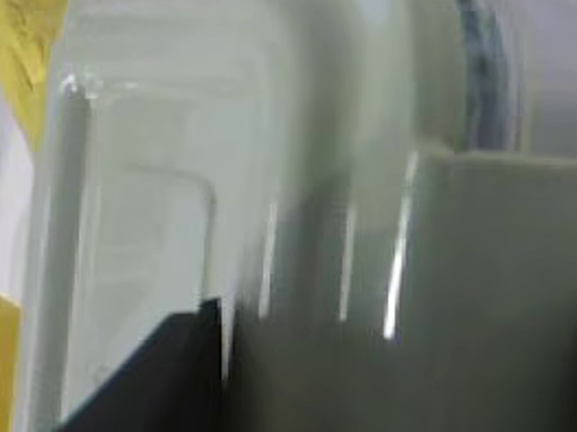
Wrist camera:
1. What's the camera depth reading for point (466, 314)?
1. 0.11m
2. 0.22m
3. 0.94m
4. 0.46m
1
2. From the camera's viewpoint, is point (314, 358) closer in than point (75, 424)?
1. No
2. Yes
1
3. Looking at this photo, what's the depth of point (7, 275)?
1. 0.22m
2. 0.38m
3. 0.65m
2
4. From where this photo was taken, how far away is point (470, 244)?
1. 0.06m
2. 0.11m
2
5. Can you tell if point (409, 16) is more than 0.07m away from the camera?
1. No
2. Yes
2
